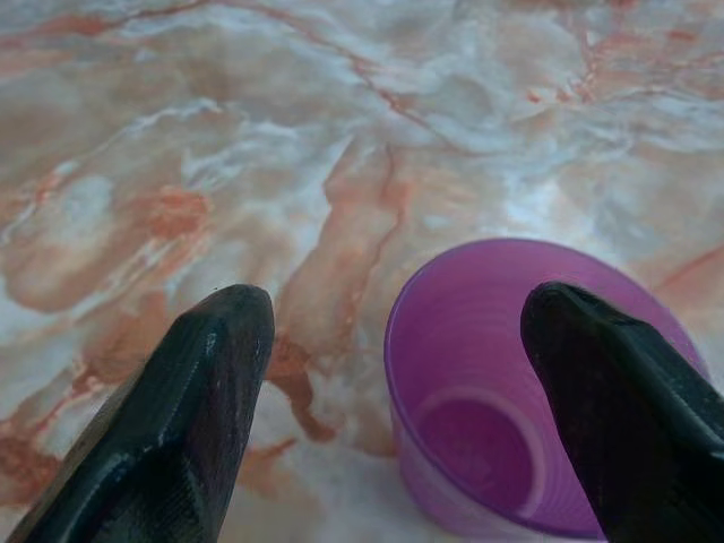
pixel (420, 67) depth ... 37.1 cm.
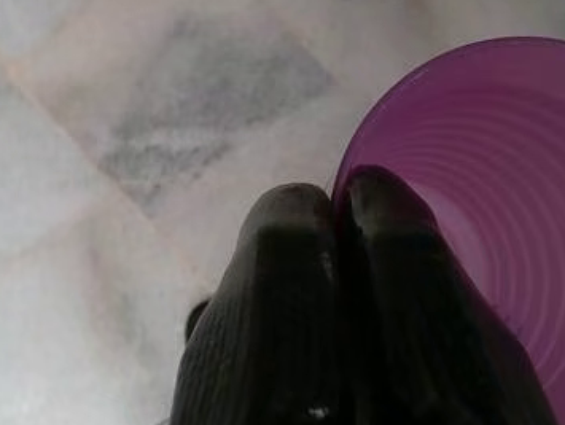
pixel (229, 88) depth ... 68.9 cm.
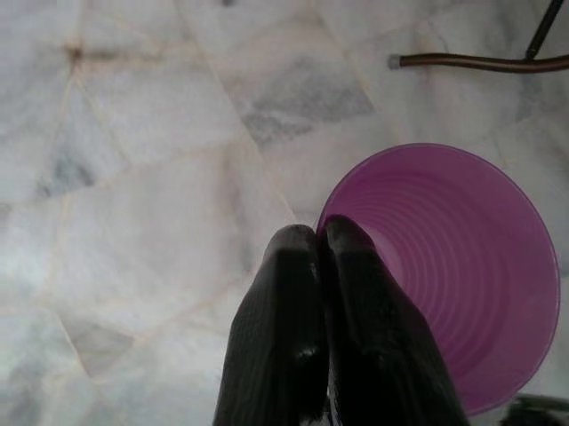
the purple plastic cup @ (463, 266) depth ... 12.9 cm.
